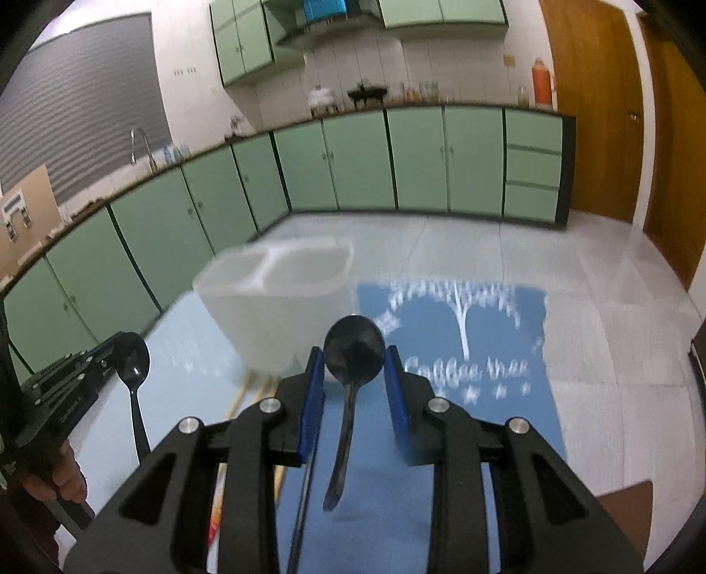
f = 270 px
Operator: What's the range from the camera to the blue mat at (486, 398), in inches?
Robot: 8.6in.
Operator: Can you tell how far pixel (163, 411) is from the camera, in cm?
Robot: 24.9cm.
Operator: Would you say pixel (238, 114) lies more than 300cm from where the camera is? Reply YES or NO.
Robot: NO.
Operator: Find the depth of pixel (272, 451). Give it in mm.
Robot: 60mm.
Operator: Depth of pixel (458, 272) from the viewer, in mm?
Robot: 1227mm.
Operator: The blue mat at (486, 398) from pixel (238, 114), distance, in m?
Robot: 2.811m.
